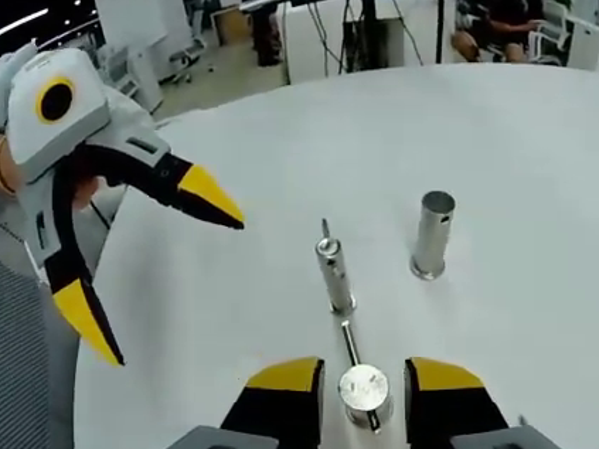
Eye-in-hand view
Which one is more distant from the lens: point (231, 172) or the cotter pin at (353, 351)? Return JSON.

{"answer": "point (231, 172)"}

what depth is point (357, 276) at
Measure in millimetres. Roughly is fine. Return JSON.

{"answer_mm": 210}

farther from camera: point (200, 34) or point (552, 347)? Return JSON.

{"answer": "point (200, 34)"}

For my depth test, please say which of point (332, 374) and point (564, 193) is the farther object. Return JSON.

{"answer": "point (564, 193)"}

how far away is point (332, 374) from the cotter pin at (353, 351)
Measure in millimetres. Roughly is fine. Return JSON.

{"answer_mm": 20}

